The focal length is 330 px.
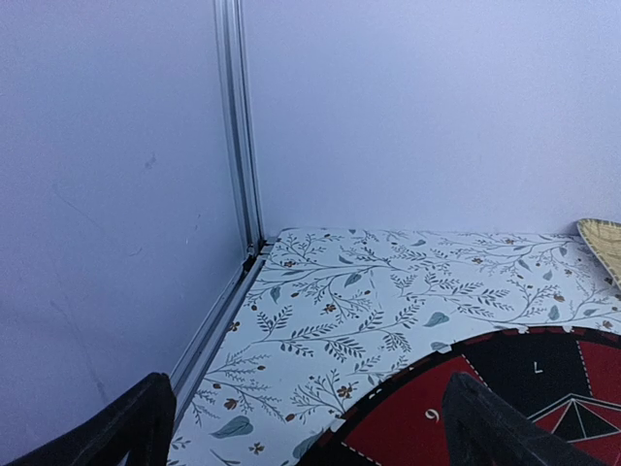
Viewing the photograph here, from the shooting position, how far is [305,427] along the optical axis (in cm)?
22.4

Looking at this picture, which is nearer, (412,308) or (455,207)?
(412,308)

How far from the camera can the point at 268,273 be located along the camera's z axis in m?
0.426

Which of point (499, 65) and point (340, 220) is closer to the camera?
point (499, 65)

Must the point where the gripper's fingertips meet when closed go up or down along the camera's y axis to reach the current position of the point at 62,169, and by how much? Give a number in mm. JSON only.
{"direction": "up", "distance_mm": 93}

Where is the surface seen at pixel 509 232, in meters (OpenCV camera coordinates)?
(0.331, 0.006, 0.473)

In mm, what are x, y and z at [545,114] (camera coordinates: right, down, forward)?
(354, -170, 384)

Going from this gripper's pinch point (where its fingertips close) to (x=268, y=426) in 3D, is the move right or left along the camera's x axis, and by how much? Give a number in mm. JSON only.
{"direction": "left", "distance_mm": 31}

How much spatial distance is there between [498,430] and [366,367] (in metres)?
0.229

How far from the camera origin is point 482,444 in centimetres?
6.8

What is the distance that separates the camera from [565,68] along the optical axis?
34.7 centimetres

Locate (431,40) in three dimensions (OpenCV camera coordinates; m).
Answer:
(0.169, -0.257, 0.381)

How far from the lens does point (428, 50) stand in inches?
15.28

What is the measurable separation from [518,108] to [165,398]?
51.7cm

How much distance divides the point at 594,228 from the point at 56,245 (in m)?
0.697

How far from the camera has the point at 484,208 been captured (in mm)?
466

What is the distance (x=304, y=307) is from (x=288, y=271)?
0.250 feet

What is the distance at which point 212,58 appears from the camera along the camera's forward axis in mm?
391

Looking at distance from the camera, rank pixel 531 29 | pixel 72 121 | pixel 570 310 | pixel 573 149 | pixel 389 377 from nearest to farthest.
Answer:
pixel 72 121
pixel 389 377
pixel 570 310
pixel 531 29
pixel 573 149

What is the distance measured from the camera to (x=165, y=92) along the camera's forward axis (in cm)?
30.0

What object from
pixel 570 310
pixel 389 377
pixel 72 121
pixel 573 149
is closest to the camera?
pixel 72 121

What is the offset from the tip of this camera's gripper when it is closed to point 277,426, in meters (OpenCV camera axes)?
(-0.024, 0.102, 0.132)

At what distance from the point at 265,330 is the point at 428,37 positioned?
1.392ft

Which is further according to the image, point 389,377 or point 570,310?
point 570,310

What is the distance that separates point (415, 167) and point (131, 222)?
381 mm

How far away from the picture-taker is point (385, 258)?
1.440ft

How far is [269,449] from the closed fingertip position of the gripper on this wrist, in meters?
0.163
